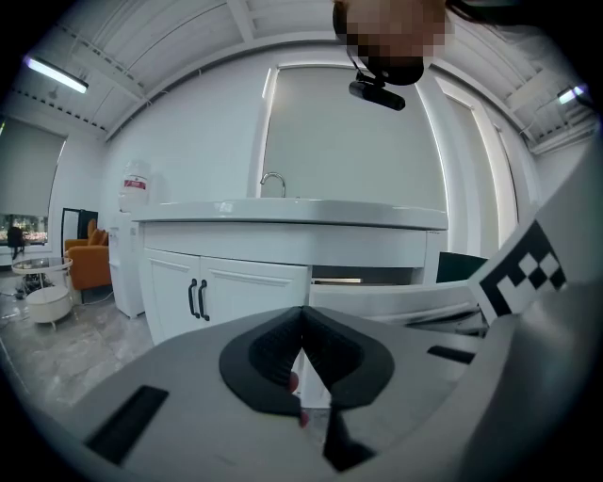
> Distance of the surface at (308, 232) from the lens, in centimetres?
approximately 30.4 cm
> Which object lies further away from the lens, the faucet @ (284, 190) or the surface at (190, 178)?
the surface at (190, 178)
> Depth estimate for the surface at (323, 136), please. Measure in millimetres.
approximately 927 mm
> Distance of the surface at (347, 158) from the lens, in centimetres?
approximately 91.3 cm
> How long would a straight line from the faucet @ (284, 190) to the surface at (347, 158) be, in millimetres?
approximately 560 mm
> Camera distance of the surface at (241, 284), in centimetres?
approximately 31.9 cm
